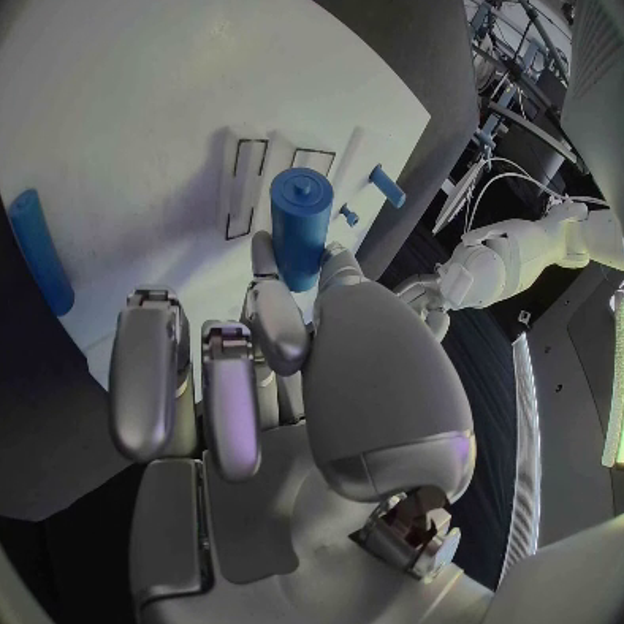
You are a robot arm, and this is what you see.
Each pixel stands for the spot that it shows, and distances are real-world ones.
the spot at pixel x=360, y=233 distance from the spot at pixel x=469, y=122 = 43 centimetres
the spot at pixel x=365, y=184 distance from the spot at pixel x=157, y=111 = 21 centimetres
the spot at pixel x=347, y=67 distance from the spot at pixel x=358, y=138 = 6 centimetres
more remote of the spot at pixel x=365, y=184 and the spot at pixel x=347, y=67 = the spot at pixel x=365, y=184
